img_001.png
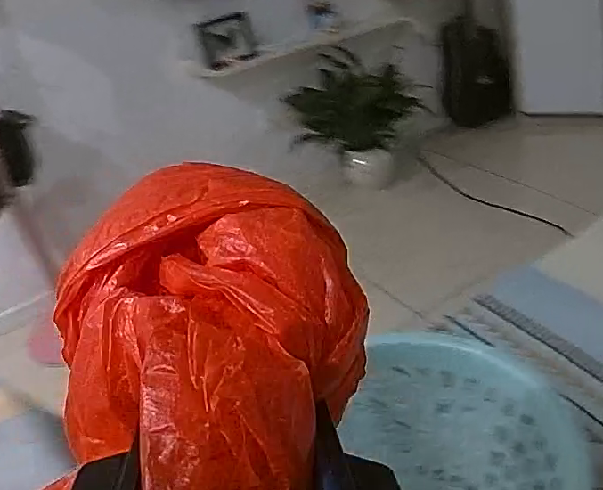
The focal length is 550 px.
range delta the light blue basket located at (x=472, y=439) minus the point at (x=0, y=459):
16 cm
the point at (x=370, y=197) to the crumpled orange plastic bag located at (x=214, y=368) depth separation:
197 cm
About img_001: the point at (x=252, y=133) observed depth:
203 cm
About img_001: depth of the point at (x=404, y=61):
227 cm
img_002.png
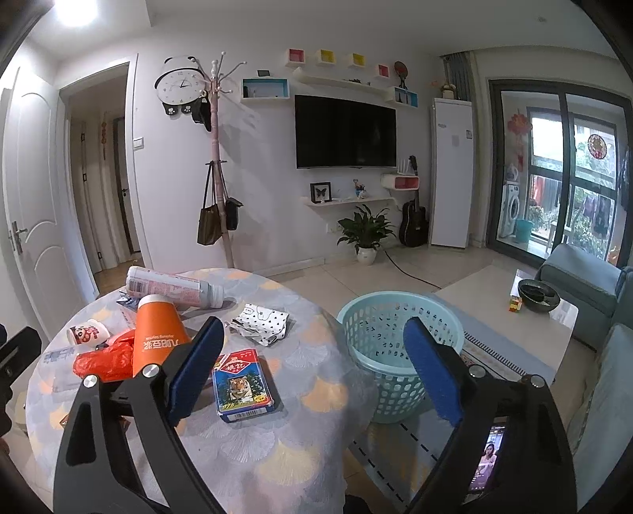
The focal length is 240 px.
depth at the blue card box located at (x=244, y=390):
23 cm
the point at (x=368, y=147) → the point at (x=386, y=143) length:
23 cm
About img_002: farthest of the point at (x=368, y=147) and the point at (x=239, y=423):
The point at (x=368, y=147)
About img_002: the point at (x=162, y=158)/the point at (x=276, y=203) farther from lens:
The point at (x=276, y=203)
